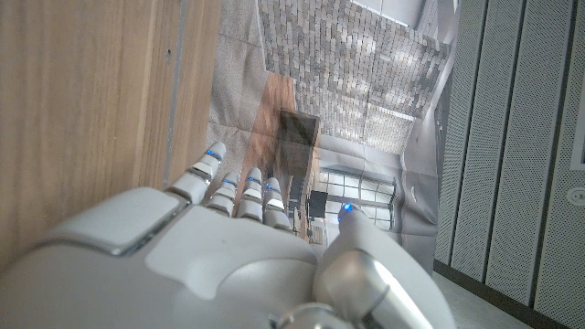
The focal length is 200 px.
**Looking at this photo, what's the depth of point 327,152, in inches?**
It's 24.8 inches away.

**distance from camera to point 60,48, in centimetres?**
Looks like 10.5 centimetres.

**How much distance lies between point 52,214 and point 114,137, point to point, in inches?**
Approximately 2.5 inches.

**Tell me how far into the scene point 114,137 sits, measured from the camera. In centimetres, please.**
Maybe 15.6 centimetres.

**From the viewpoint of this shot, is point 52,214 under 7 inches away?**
Yes.

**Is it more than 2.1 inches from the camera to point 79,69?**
Yes.

